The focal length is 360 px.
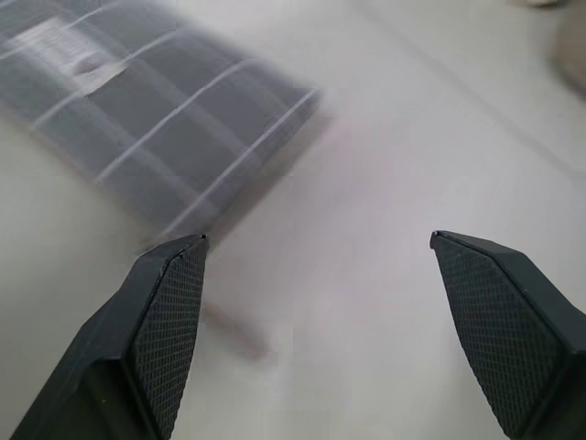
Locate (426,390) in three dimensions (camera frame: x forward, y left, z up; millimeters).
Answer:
(149, -57, -71)

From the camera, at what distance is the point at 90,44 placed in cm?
20.6

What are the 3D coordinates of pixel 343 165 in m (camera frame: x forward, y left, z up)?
(0.207, -0.031, 0.031)

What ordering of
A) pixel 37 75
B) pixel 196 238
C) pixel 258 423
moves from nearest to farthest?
pixel 196 238 → pixel 258 423 → pixel 37 75

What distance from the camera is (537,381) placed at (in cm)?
6.1

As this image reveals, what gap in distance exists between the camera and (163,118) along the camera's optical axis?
192mm

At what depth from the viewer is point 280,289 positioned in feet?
0.55

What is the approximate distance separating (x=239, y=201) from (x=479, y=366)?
0.13m

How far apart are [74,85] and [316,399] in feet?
0.65

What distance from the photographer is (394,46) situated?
0.879 feet

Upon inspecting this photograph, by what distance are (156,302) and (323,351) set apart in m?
0.11

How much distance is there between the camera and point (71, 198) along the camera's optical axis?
6.59 inches

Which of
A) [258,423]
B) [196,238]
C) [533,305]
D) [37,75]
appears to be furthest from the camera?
[37,75]

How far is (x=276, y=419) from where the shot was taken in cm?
14.0

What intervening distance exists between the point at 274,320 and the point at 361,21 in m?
0.24

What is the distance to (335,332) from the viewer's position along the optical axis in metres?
0.16

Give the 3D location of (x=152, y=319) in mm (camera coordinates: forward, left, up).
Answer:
(63, 24, -17)

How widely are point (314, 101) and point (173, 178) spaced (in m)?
0.10

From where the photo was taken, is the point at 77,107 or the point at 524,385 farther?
the point at 77,107

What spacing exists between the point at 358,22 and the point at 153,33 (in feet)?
0.50

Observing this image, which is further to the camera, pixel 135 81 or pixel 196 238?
pixel 135 81

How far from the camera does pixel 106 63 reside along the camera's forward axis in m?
0.20

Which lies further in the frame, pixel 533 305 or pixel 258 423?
pixel 258 423
